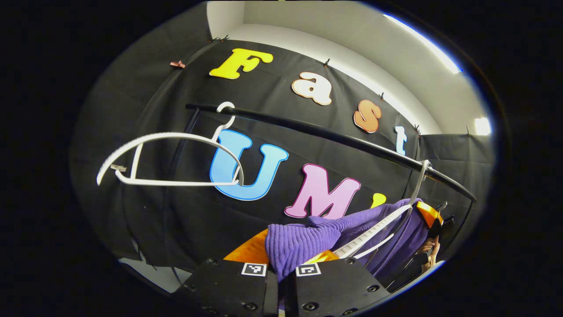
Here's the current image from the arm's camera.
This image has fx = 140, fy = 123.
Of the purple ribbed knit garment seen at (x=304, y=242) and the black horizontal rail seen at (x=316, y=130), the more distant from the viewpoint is the black horizontal rail.
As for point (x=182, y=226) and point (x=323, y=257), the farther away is point (x=182, y=226).
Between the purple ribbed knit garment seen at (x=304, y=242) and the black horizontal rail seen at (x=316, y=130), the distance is 16.2 centimetres.
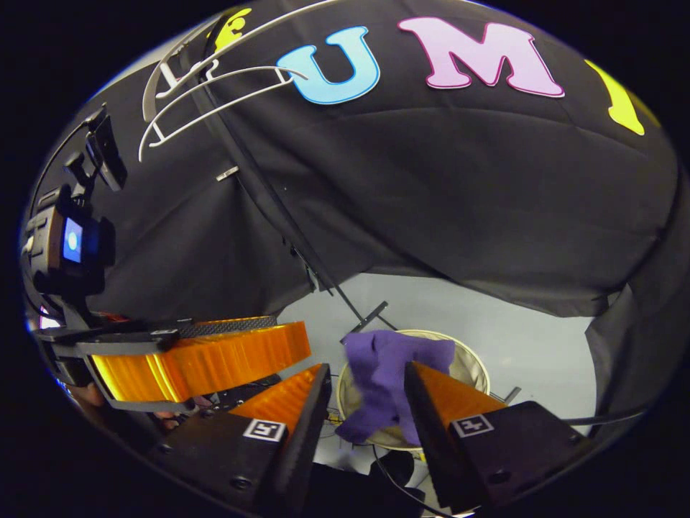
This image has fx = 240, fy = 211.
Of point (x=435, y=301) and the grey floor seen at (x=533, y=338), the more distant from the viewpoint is point (x=435, y=301).
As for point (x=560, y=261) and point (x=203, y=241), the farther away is point (x=203, y=241).
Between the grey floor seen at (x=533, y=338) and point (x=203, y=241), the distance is 136.6 centimetres.
